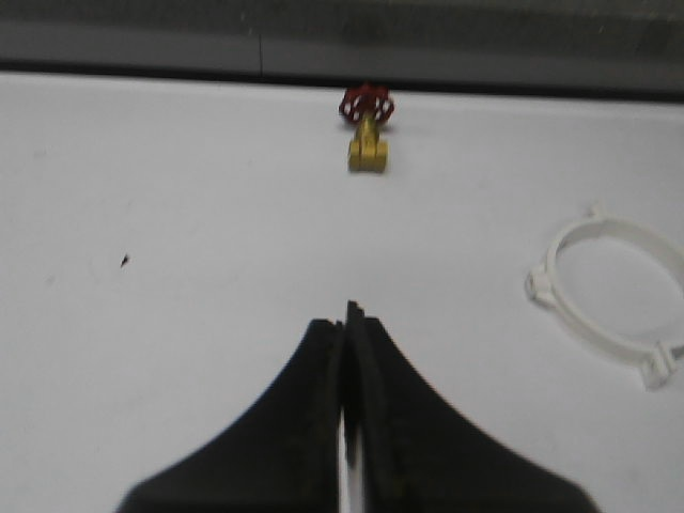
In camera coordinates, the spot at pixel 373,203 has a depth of 46 cm.
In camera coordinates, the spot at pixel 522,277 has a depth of 41 cm.
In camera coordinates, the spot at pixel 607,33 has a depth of 50 cm.
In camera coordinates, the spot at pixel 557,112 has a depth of 56 cm.
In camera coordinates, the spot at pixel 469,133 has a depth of 53 cm.
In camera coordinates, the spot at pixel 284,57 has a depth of 54 cm.
